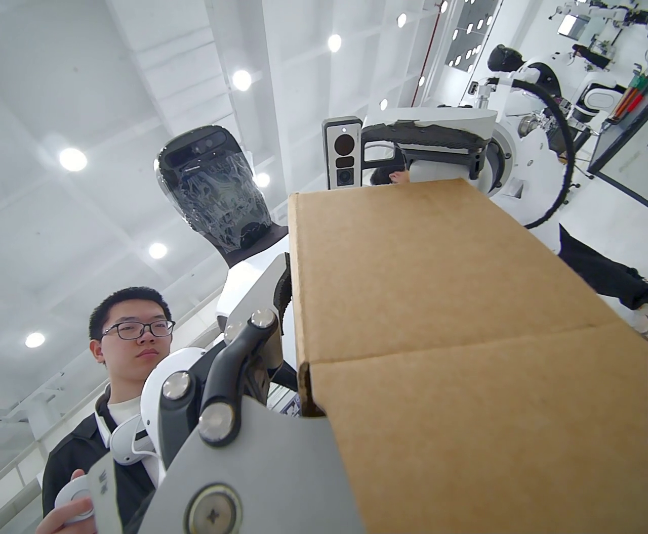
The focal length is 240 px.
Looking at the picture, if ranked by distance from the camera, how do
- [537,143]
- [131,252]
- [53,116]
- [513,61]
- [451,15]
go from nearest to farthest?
[537,143] → [513,61] → [53,116] → [131,252] → [451,15]

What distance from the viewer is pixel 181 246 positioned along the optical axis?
4.71m

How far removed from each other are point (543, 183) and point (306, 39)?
5.10 m

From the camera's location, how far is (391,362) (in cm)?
6.1

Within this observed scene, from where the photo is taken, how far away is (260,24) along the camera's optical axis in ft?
11.14

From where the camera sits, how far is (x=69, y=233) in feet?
11.51

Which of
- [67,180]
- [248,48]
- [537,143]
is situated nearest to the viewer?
[537,143]

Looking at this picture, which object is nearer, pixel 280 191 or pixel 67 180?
pixel 67 180

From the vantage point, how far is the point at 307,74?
4182 millimetres

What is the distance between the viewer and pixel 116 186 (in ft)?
11.80

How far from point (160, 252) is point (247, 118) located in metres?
2.89

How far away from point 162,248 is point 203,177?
4.84 meters

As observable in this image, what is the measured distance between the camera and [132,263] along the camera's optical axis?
4.34 m

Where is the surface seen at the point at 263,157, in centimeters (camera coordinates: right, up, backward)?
(-92.5, 197.0, -461.9)

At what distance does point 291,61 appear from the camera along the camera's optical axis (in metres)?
3.91

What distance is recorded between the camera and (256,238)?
1.535ft

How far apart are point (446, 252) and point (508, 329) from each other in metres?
0.03

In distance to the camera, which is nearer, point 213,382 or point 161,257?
point 213,382

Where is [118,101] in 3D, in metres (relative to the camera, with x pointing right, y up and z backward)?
(-2.516, 2.092, -3.041)

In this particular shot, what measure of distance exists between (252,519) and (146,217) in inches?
195.85

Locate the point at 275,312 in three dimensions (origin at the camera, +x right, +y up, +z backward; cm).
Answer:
(-1.4, -2.0, -9.3)

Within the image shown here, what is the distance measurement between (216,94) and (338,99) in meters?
2.41
